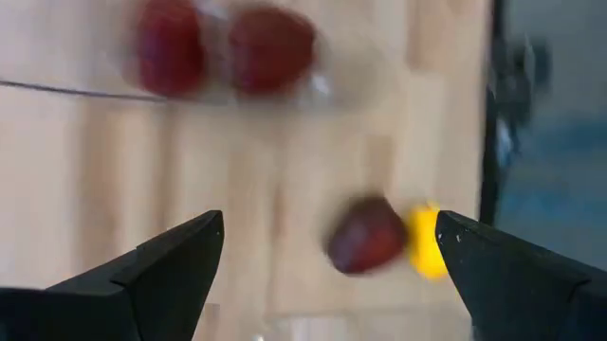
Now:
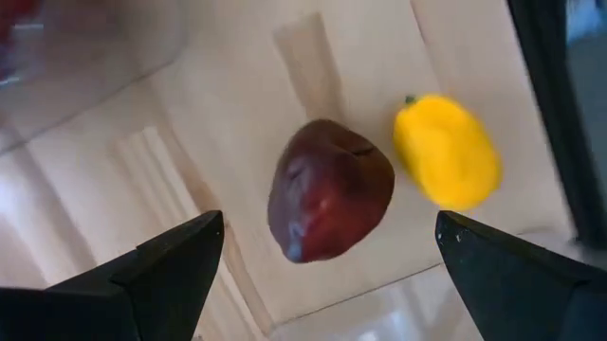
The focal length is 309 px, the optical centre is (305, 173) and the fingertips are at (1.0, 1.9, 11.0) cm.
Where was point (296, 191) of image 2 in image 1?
[362, 229]
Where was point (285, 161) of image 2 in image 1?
[360, 206]
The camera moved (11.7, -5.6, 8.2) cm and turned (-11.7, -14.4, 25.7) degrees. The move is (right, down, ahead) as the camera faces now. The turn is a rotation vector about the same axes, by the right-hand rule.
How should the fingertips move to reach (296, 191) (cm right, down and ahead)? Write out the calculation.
Match in image 1: (362, 229)
Lens distortion: small
With the camera's turn undone = (362, 229) rotated by (11.7, 14.4, -25.7) degrees = (451, 118)
Parallax in x = 451 − 296 = 155 px
Pixels from centre = 451 − 305 = 146 px
Depth = (focal length × move right − pixels from centre × move ahead) / parallax = (309 × 11.7 − 146 × 8.2) / 155 = (3615.3 − 1197.2) / 155 = 2418.1 / 155 = 15.6 cm
Right of the camera = (x − centre x) × depth / focal length = (296 − 305) × 15.6 / 309 = -0.5 cm
Down from the camera = (y − centre y) × depth / focal length = (191 − 173) × 15.6 / 309 = 0.9 cm
Offset = (right, down, depth) − fingertips = (-0.5, 0.9, 15.6) − (1.0, 1.9, 11.0) = (-1.5, -1.0, 4.6) cm
If I closed now, would that point be between the fingertips? no
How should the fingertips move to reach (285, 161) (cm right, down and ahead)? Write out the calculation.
Match in image 1: (360, 206)
Lens distortion: small
With the camera's turn undone = (360, 206) rotated by (11.7, 14.4, -25.7) degrees = (439, 96)
Parallax in x = 439 − 285 = 154 px
Pixels from centre = 439 − 305 = 134 px
Depth = (focal length × move right − pixels from centre × move ahead) / parallax = (309 × 11.7 − 134 × 8.2) / 154 = (3615.3 − 1098.8) / 154 = 2516.5 / 154 = 16.3 cm
Right of the camera = (x − centre x) × depth / focal length = (285 − 305) × 16.3 / 309 = -1.1 cm
Down from the camera = (y − centre y) × depth / focal length = (161 − 173) × 16.3 / 309 = -0.6 cm
Offset = (right, down, depth) − fingertips = (-1.1, -0.6, 16.3) − (1.0, 1.9, 11.0) = (-2.1, -2.5, 5.3) cm
If I closed now, would that point be between the fingertips? no
